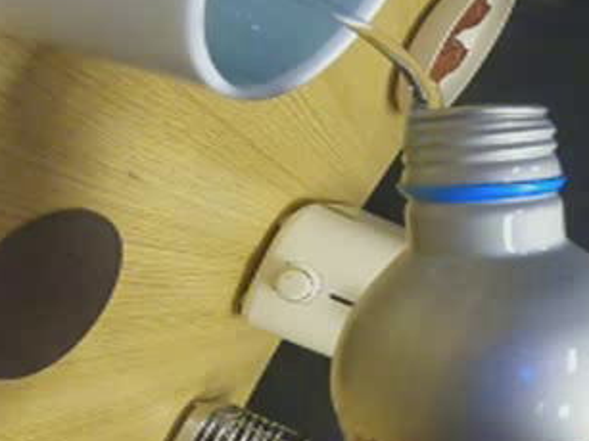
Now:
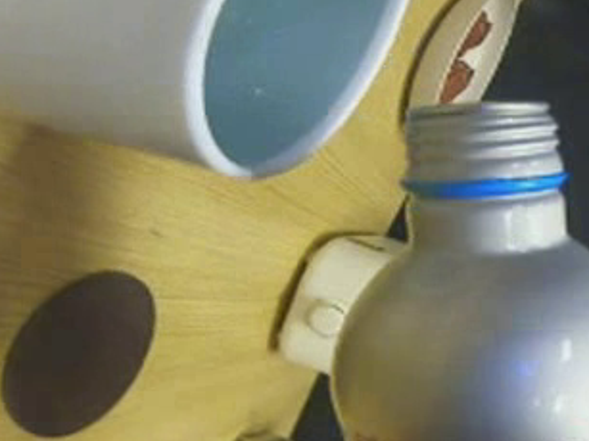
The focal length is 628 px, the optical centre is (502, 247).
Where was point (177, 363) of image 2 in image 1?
[137, 314]
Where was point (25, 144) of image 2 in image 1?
[23, 71]
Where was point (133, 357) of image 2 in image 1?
[93, 302]
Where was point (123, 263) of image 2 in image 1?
[97, 203]
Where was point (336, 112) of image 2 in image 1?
[329, 48]
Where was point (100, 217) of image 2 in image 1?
[82, 154]
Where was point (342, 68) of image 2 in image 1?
[341, 15]
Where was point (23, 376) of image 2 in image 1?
out of view
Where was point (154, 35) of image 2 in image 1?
out of view
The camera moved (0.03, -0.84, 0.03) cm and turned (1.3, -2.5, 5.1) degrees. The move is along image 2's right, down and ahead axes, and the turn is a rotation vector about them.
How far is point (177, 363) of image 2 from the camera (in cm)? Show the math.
Same point in image 1: (137, 314)
Lens distortion: too large to triangulate
Depth by eye ≈ 30.7 cm
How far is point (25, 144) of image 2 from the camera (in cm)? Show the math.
Same point in image 1: (23, 71)
Lens distortion: too large to triangulate
Depth by eye ≈ 14.1 cm
